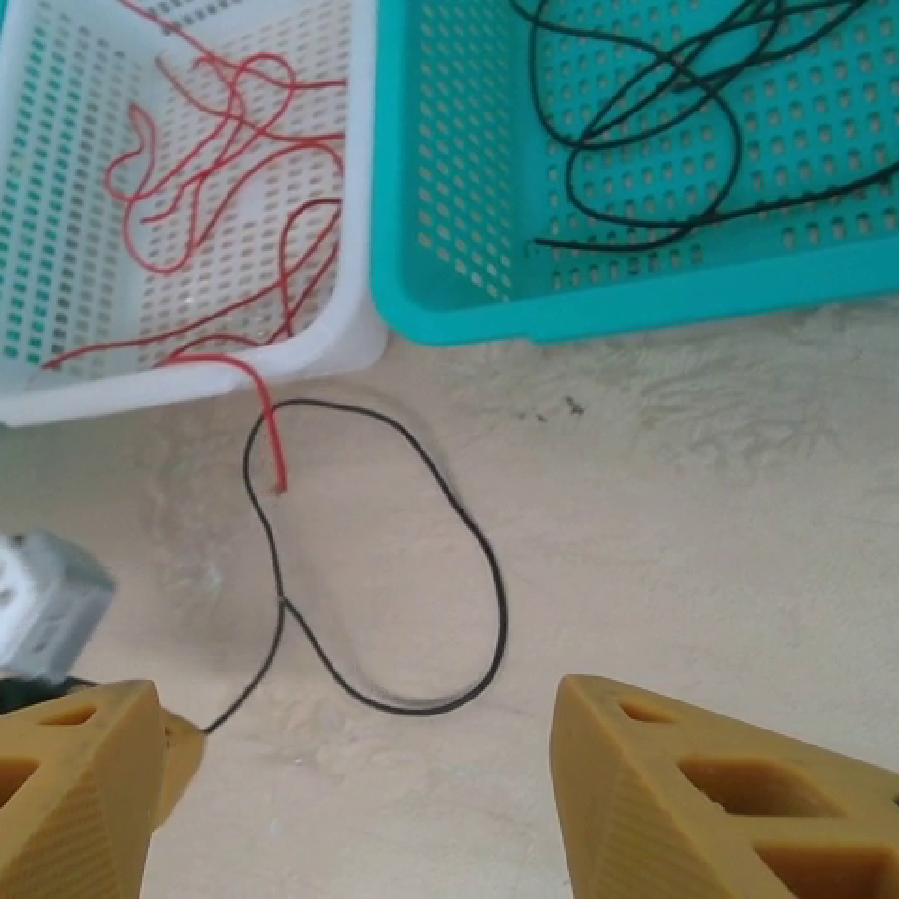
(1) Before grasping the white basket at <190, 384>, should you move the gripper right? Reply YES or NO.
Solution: NO
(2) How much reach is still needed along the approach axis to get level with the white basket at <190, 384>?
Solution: Still 22.7 cm.
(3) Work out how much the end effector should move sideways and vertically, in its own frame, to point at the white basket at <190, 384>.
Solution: Move 7.3 cm left and 4.8 cm down.
